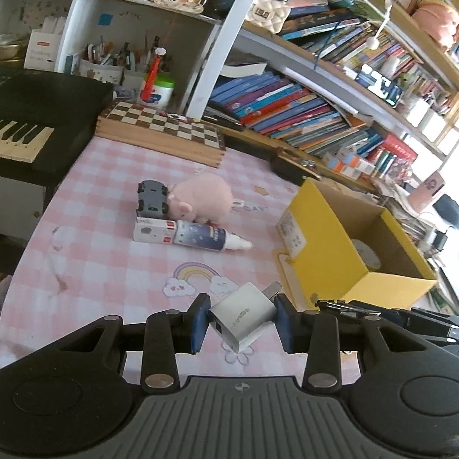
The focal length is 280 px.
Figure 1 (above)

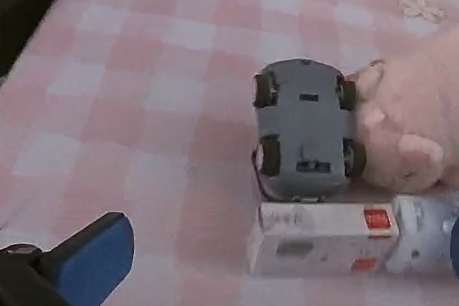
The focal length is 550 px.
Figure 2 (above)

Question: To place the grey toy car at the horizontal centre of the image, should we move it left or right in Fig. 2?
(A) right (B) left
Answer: (B)

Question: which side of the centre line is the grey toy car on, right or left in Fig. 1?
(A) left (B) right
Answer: (A)

